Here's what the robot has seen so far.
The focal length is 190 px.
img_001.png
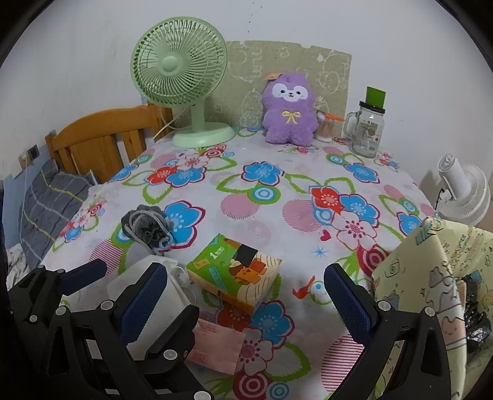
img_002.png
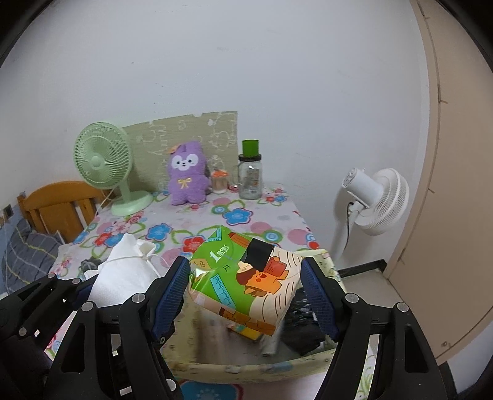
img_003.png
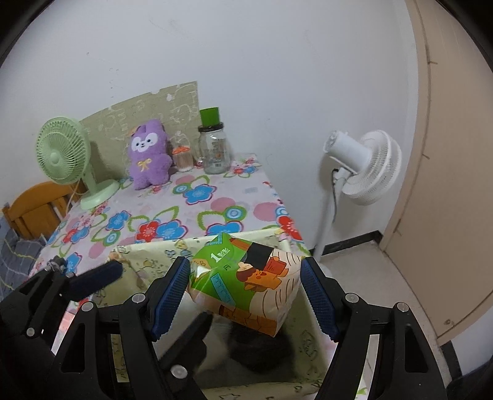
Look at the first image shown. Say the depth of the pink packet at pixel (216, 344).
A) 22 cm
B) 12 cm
B
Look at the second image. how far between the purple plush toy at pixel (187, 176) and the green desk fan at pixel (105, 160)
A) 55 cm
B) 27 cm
B
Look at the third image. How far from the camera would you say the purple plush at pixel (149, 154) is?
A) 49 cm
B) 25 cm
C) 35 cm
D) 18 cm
A
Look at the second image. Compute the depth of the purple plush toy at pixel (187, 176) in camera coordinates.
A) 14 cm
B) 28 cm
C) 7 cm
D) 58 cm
D
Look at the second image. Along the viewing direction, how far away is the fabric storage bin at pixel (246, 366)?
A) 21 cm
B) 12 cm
B
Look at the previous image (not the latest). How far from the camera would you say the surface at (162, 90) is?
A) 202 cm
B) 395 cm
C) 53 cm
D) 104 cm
C
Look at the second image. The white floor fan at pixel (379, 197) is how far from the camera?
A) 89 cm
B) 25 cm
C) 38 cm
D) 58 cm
D
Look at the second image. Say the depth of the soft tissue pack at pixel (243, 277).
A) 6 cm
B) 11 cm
B
